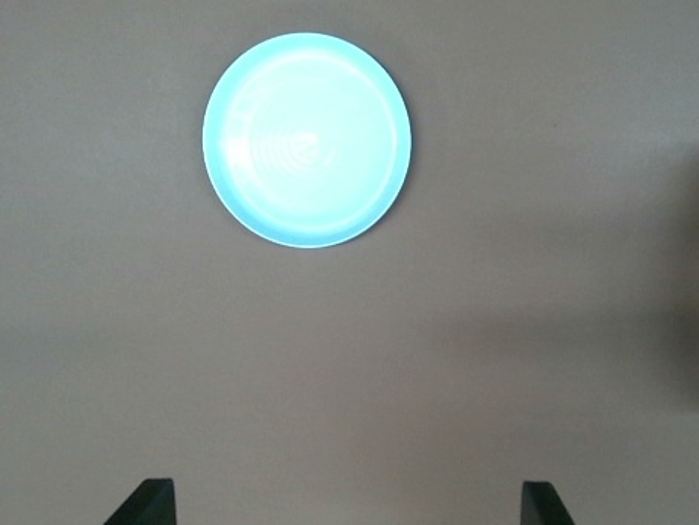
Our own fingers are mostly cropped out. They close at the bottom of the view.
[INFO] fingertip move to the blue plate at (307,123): Left by 5.9 cm, up by 18.1 cm, forward by 37.7 cm.
